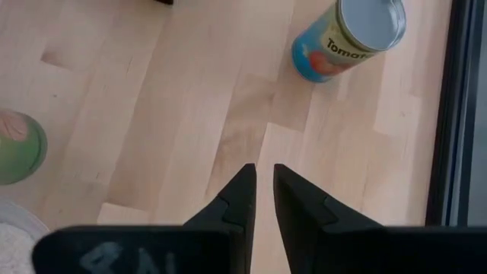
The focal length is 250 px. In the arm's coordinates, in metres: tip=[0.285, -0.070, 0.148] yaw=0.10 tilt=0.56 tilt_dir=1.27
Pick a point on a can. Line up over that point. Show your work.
Can: at (23, 135)
Going straight down, the gripper lands at: (218, 175)
Offset right in the image ≈ -0.166 m
Offset up in the image ≈ 0.032 m
Image right, in the arm's axes = (cos(yaw), sin(yaw)) = (cos(0.10), sin(0.10)) = (0.995, 0.100)
Image up, in the arm's axes = (-sin(yaw), cos(yaw)) = (-0.100, 0.995)
Move = offset right · image right + offset up · image up = -0.166 · (0.995, 0.100) + 0.032 · (-0.100, 0.995) = (-0.168, 0.015) m
New position = tip + move = (0.285, -0.070) + (-0.168, 0.015) = (0.117, -0.055) m
Length of the move = √((-0.168)² + 0.015²) = 0.169 m
Already lined up (within 0.02 m)? 0.169 ≥ 0.02, so no
